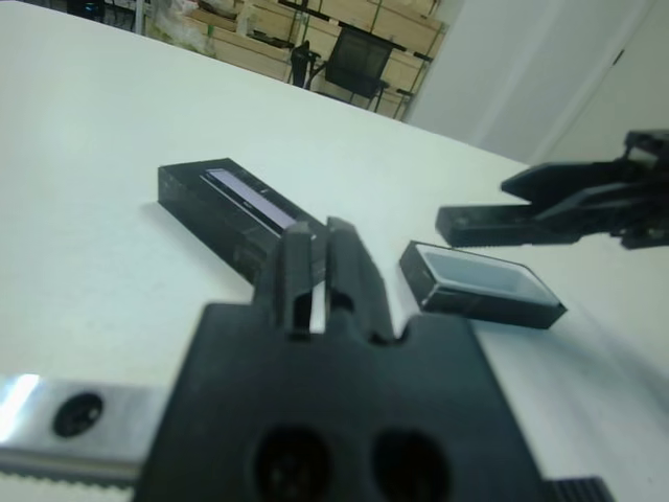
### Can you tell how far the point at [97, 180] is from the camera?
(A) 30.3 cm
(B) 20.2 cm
B

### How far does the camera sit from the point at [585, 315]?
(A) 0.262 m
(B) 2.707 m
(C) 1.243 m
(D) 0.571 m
A

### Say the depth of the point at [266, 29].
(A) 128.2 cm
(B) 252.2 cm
B

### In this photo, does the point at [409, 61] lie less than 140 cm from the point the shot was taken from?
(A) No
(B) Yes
A

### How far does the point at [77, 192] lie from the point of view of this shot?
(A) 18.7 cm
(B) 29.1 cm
A

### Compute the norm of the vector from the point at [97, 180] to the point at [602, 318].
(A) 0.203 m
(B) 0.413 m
B

